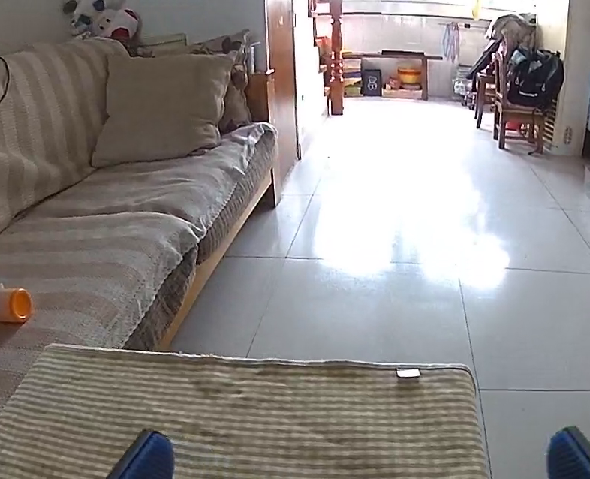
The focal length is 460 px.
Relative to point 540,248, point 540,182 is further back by 2.0 feet.
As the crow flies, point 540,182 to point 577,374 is 5.0 feet.
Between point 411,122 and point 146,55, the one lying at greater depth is point 411,122.
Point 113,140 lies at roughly 5.1 feet from the camera.
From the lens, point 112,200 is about 4.0 feet away.
